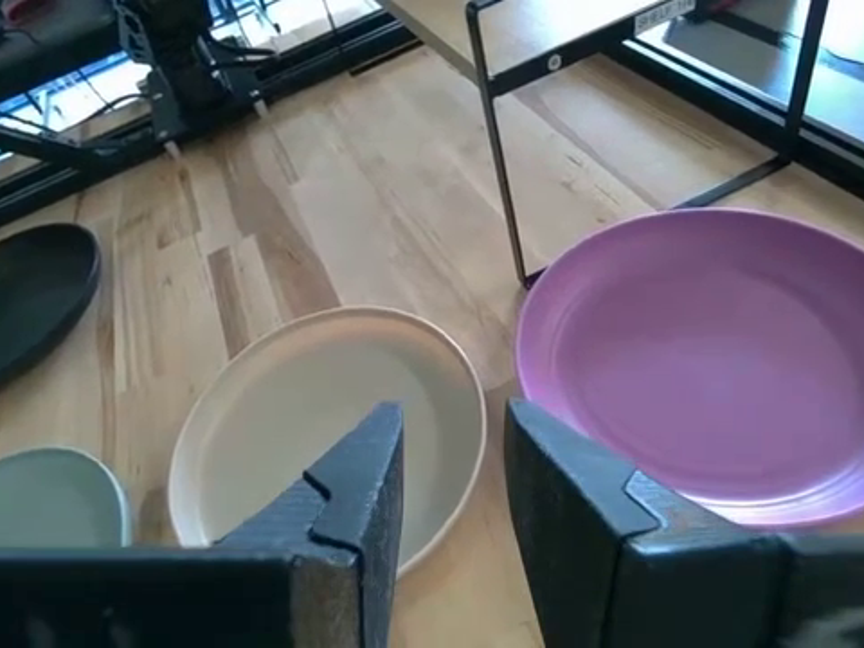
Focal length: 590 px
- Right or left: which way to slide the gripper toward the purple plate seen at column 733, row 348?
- Right.
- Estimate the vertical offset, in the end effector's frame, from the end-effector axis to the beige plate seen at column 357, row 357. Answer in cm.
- 9.8 cm down.
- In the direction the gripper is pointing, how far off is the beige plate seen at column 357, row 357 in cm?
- 25.5 cm.
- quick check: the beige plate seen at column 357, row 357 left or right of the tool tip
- Left.
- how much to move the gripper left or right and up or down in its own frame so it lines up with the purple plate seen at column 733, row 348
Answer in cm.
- 16.9 cm to the right; 6.6 cm down.
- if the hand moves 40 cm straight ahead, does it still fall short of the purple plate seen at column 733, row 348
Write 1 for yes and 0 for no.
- 0
